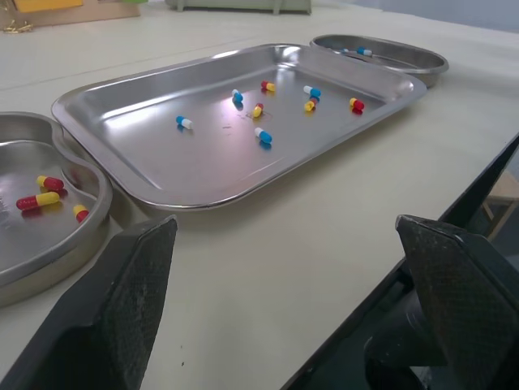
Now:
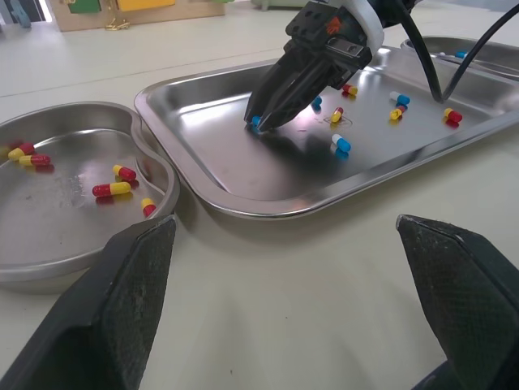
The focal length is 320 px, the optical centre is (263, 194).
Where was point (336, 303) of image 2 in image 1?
[269, 273]
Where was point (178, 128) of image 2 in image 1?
[103, 134]
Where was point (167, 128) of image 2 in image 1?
[91, 134]
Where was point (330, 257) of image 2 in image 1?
[261, 236]
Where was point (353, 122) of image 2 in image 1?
[272, 115]
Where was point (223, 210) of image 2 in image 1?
[157, 205]
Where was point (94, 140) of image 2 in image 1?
[10, 153]
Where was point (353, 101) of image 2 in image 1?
[272, 97]
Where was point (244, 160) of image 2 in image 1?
[174, 159]
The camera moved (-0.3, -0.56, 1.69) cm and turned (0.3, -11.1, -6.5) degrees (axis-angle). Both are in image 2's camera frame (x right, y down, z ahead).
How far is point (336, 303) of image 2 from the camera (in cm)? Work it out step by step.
Same point in image 1: (269, 273)
Lens distortion: small
With the camera's turn undone = (269, 273) rotated by (-0.3, 11.1, 6.5) degrees = (323, 280)
Disparity in y = 280 - 303 = -23 px
Pixels from centre = 280 - 194 = 86 px
Depth = (focal length * move down - pixels from centre * move ahead) / disparity = (320 * (-0.56) - 86 * 1.69) / (-23) = (-179.2 - 145.34) / (-23) = -324.54 / (-23) = 14.1 cm
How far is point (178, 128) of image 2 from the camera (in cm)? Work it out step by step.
Same point in image 1: (103, 134)
Lens distortion: small
With the camera's turn undone = (103, 134) rotated by (-0.3, 11.1, 6.5) degrees = (181, 127)
Disparity in x = 181 - 178 = 3 px, too small to triangulate
Estimated depth: about 26.7 cm
